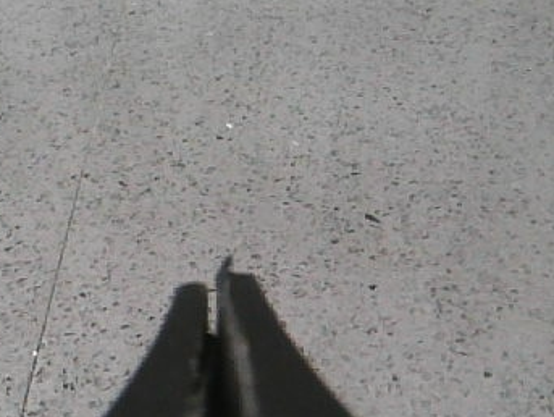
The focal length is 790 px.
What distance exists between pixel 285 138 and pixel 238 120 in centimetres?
2.4

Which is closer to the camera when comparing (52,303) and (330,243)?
(52,303)

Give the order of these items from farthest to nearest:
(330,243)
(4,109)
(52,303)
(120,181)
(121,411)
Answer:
1. (4,109)
2. (120,181)
3. (330,243)
4. (52,303)
5. (121,411)

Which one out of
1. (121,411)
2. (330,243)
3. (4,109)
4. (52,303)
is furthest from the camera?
(4,109)

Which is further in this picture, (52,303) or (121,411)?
(52,303)

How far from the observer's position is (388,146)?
354mm

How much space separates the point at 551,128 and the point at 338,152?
94mm

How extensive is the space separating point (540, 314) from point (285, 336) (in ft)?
0.727

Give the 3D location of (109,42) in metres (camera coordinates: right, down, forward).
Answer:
(-0.088, -0.086, 0.406)

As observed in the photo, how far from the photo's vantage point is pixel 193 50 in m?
0.400

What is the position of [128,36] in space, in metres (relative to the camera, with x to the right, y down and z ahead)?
(-0.078, -0.091, 0.409)

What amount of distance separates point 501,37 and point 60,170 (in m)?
0.228

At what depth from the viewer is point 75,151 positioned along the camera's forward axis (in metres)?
0.351

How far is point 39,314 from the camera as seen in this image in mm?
294

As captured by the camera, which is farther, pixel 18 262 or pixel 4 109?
pixel 4 109

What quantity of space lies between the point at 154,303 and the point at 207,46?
15.9 cm

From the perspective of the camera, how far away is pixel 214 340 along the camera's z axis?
0.096 metres

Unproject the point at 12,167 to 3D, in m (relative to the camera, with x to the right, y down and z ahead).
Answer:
(-0.117, -0.018, 0.344)

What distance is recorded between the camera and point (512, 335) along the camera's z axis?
292 millimetres

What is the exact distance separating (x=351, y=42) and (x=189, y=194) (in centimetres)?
12.9

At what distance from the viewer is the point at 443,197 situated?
0.334m

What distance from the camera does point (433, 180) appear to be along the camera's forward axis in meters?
0.341

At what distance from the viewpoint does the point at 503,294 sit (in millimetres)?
303
